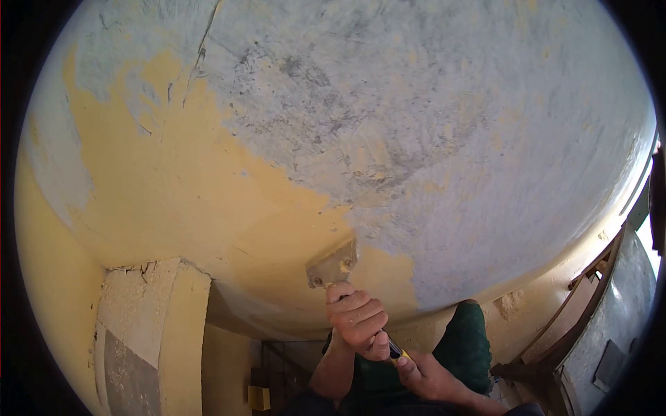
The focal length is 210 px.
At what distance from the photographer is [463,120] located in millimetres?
137

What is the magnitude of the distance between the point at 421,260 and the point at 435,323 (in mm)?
992

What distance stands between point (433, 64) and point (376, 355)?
0.283 meters

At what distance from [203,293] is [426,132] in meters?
0.410

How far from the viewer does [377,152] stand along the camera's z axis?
15.9 centimetres

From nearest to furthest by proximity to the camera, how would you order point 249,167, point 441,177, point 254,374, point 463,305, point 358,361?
point 249,167, point 441,177, point 358,361, point 463,305, point 254,374

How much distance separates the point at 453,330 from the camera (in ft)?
1.876

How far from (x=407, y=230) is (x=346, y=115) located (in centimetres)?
15.6

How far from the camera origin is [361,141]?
5.94 inches

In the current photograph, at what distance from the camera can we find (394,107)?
13.1 centimetres

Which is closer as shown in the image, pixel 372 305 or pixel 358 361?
pixel 372 305

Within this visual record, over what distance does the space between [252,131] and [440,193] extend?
0.177 meters

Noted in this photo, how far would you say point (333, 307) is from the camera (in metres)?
0.235

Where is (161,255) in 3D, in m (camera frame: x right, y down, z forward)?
(-0.345, 0.102, 0.290)

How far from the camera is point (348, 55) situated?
104mm

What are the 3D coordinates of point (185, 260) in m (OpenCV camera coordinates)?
(-0.266, 0.100, 0.284)

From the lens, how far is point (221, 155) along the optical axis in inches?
5.82

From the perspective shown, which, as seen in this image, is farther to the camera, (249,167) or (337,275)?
(337,275)

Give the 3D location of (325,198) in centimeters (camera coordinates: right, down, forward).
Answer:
(-1.4, -0.3, 19.2)

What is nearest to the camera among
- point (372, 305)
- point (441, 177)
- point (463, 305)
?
point (441, 177)

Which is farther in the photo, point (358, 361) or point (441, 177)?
point (358, 361)

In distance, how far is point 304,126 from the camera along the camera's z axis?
0.455ft

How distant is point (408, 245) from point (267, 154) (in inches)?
7.98
